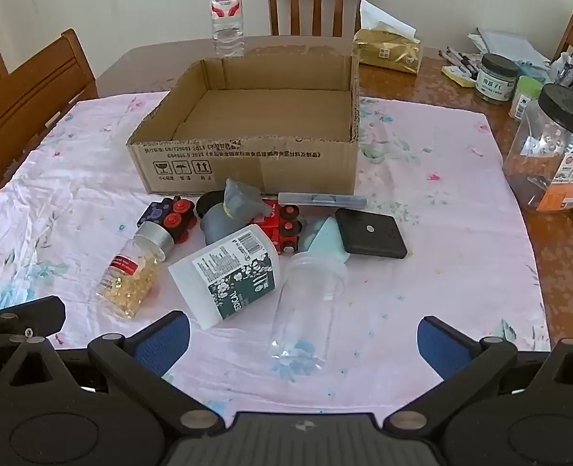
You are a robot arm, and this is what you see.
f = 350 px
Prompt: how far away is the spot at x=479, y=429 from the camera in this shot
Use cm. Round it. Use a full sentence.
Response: Looking through the camera, the spot at x=479, y=429 is about 5 cm away.

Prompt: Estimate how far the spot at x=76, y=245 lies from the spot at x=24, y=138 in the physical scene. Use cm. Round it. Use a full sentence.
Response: The direct distance between the spot at x=24, y=138 and the spot at x=76, y=245 works out to 42 cm.

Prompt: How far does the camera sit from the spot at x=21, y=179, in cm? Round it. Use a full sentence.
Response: The spot at x=21, y=179 lies at roughly 46 cm from the camera.

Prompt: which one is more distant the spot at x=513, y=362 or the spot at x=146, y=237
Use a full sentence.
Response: Of the spot at x=513, y=362 and the spot at x=146, y=237, the more remote from the camera is the spot at x=146, y=237.

